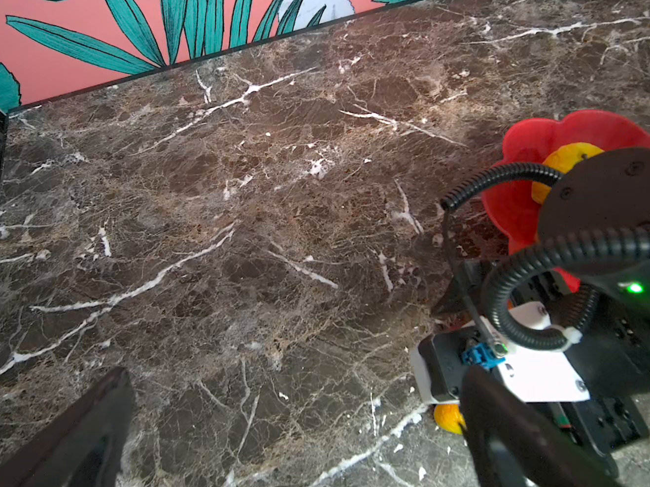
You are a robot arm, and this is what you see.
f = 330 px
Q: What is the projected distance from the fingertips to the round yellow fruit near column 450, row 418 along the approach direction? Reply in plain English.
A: Ignoring sideways offset, the round yellow fruit near column 450, row 418 is ahead of the fingertips along the approach axis by 10.7 cm.
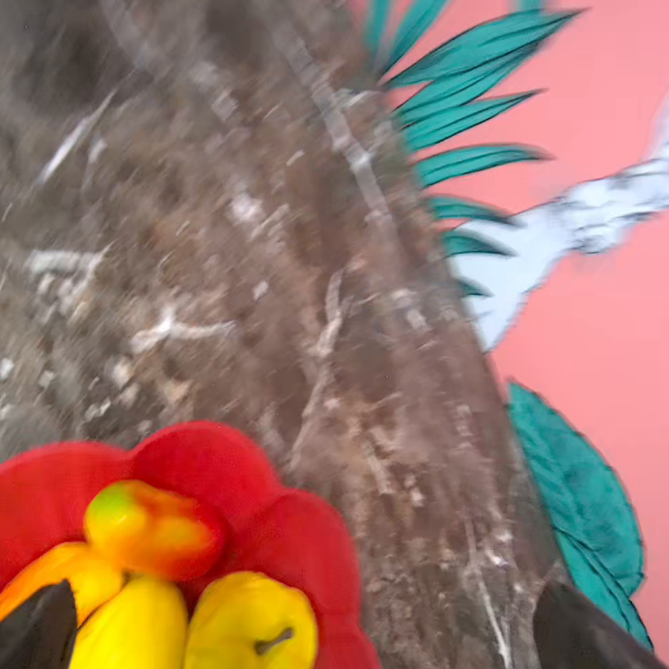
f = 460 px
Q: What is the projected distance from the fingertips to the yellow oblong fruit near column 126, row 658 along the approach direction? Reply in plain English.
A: Ignoring sideways offset, the yellow oblong fruit near column 126, row 658 is ahead of the fingertips along the approach axis by 4.8 cm.
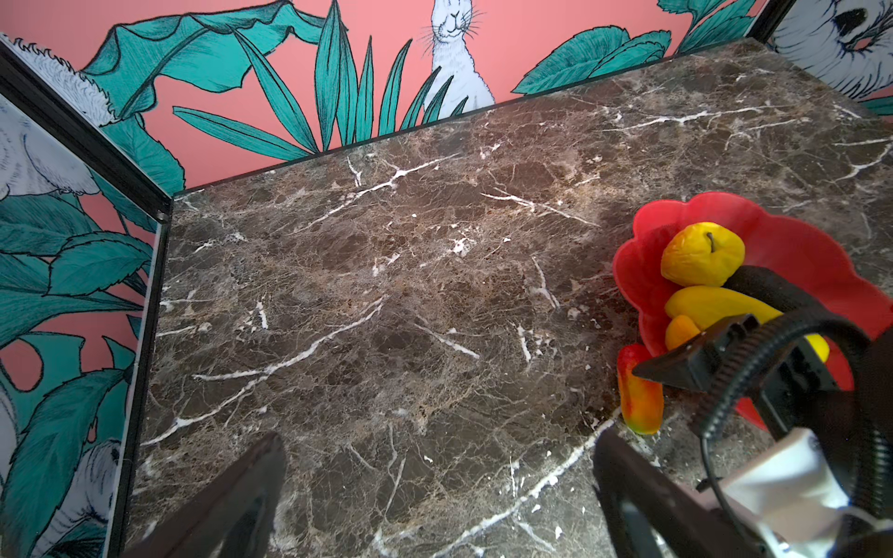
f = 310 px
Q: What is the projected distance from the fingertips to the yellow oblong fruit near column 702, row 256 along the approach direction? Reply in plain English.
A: Ignoring sideways offset, the yellow oblong fruit near column 702, row 256 is ahead of the fingertips along the approach axis by 22.3 cm.
